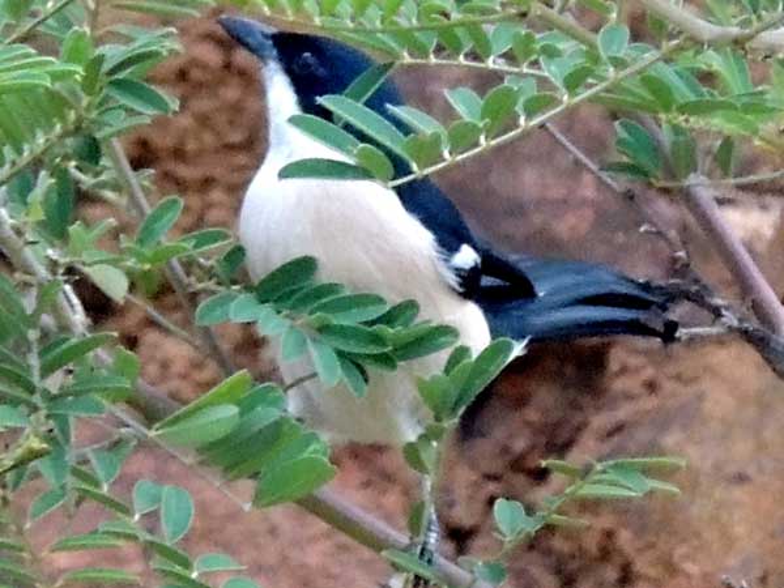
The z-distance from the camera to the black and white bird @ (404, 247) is 81.6 cm.
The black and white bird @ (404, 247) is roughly 9.5 cm across.
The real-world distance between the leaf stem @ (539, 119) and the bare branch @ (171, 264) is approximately 12.9 cm.
